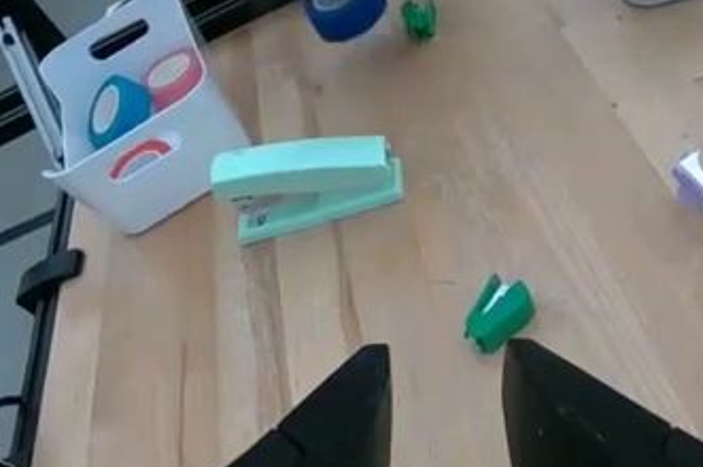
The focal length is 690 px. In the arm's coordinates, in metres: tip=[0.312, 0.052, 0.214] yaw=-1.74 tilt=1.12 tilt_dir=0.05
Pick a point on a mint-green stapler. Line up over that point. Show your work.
Mint-green stapler: pixel (300, 183)
Going straight down, the gripper lands: below the picture
Offset right in the picture ≈ -0.138 m
Offset up in the picture ≈ 0.255 m
Picture right, in the arm's axes = (cos(yaw), sin(yaw)) = (cos(-1.74), sin(-1.74)) = (-0.168, -0.986)
Picture up, in the arm's axes = (-sin(yaw), cos(yaw)) = (0.986, -0.168)
Move = offset right × picture right + offset up × picture up = -0.138 × (-0.168, -0.986) + 0.255 × (0.986, -0.168) = (0.275, 0.093) m
Target = tip + move = (0.312, 0.052) + (0.275, 0.093) = (0.587, 0.145) m
Length of the move = √(0.275² + 0.093²) = 0.290 m
Already lined up (within 0.02 m)? 0.290 ≥ 0.02, so no
